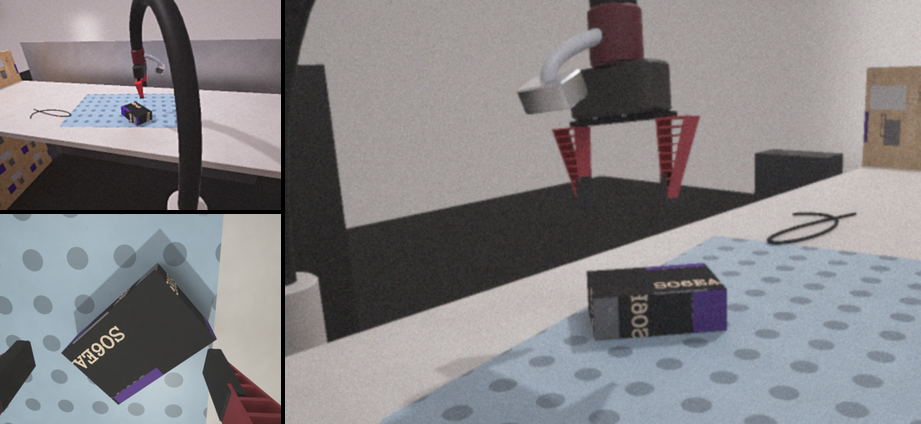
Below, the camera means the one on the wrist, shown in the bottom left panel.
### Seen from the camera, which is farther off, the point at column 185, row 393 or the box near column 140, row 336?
the point at column 185, row 393

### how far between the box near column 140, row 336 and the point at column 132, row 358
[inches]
1.0 in

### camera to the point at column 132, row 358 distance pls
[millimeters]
210 mm

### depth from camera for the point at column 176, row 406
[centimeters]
28.0 cm

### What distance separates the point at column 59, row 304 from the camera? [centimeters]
24.5 cm

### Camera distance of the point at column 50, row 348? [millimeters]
269 mm

